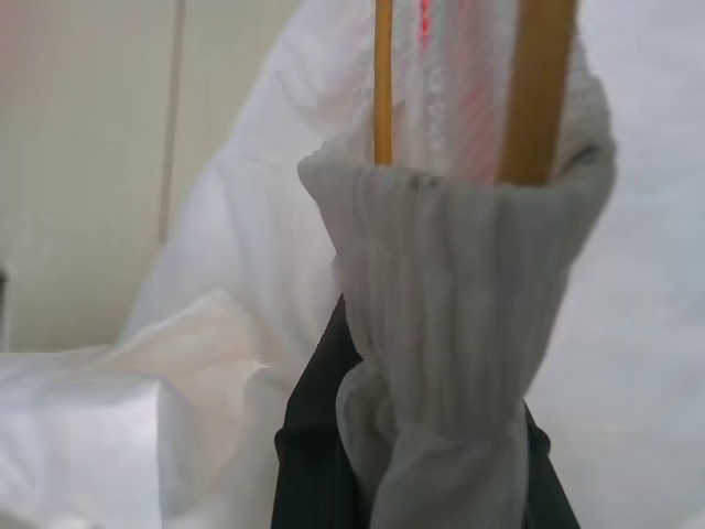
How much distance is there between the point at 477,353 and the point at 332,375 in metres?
0.020

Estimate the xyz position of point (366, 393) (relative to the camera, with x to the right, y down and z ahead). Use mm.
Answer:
(2, 17, 60)

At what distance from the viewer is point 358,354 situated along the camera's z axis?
2.55 inches

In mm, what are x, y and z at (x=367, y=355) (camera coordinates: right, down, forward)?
(2, 13, 64)

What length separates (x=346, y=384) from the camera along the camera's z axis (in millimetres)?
58

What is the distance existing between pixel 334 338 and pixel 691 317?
0.436 feet

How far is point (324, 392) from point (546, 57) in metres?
0.063

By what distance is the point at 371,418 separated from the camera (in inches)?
2.31

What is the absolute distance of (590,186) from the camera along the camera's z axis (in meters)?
0.064

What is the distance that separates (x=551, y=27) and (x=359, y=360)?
0.062 metres

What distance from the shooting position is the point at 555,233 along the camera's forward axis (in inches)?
2.27

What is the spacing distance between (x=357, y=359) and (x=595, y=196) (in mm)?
44

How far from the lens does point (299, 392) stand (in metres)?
0.062

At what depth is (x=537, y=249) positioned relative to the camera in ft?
0.188

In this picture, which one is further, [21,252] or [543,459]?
[21,252]

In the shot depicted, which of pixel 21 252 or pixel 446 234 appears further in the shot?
pixel 21 252

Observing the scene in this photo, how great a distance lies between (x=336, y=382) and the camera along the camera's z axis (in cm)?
6.0

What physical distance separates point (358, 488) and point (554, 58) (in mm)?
72

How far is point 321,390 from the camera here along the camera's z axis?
60mm

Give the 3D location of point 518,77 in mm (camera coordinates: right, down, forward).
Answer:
(27, -31, 70)
